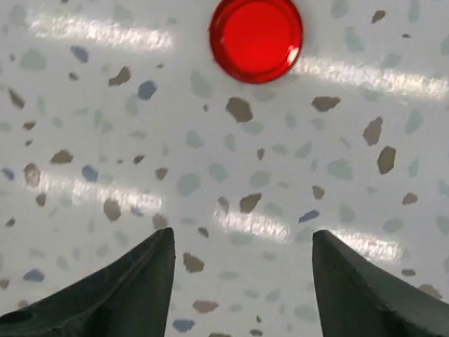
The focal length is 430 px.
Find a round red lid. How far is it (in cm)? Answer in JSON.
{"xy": [255, 30], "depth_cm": 29.4}
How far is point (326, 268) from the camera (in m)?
0.128
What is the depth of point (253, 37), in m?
0.295
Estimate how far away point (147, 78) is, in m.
0.314
